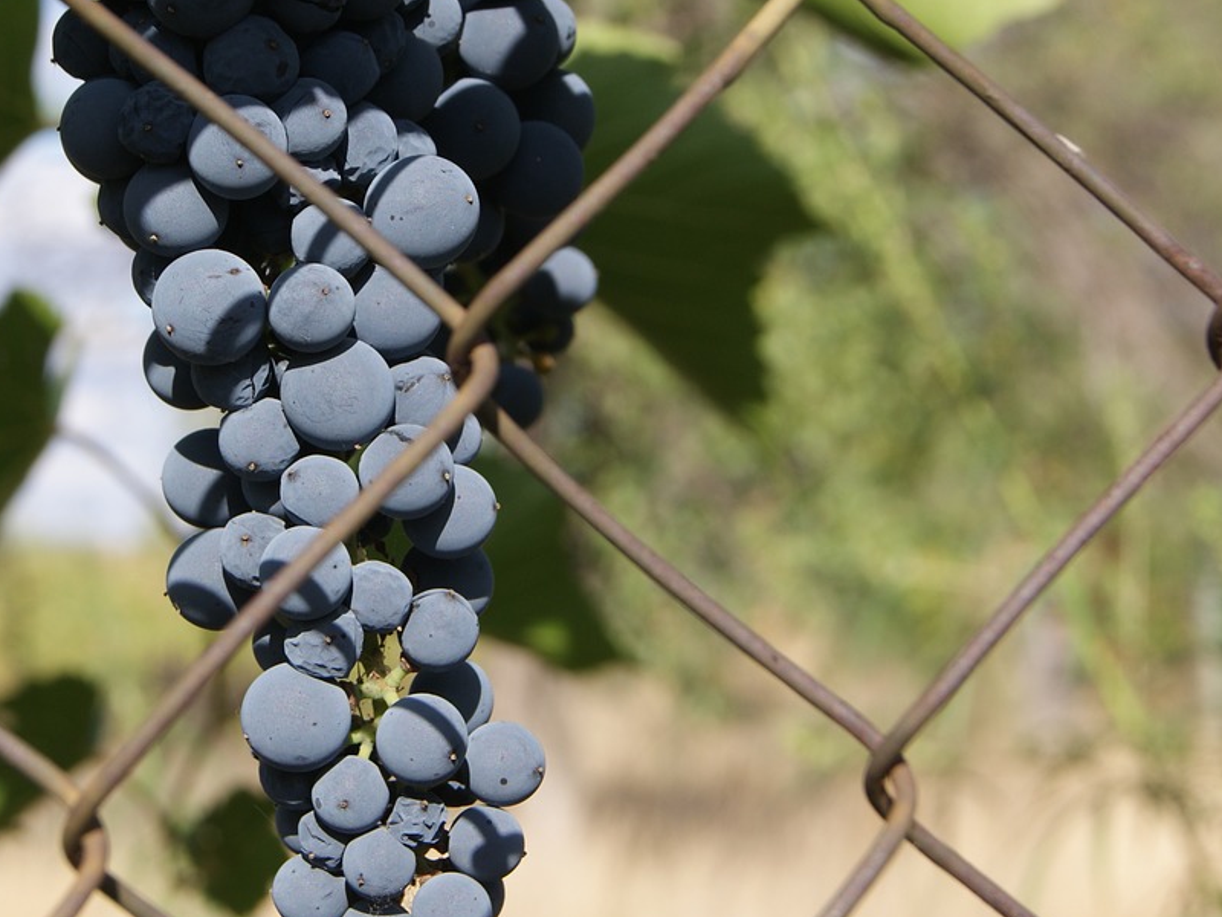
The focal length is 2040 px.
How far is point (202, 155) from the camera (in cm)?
22.7
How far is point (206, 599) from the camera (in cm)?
23.6
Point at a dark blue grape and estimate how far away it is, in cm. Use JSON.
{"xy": [425, 207], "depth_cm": 23.1}
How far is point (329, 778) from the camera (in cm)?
22.4
